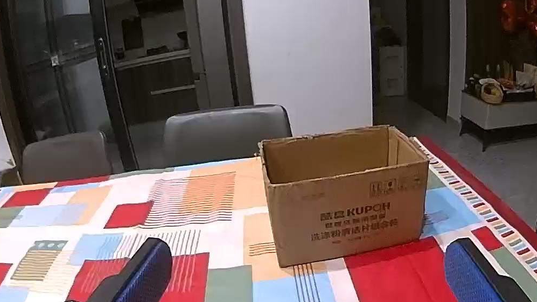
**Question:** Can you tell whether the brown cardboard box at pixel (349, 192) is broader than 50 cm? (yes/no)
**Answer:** no

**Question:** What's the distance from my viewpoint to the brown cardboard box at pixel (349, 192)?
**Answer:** Somewhere near 44 cm.

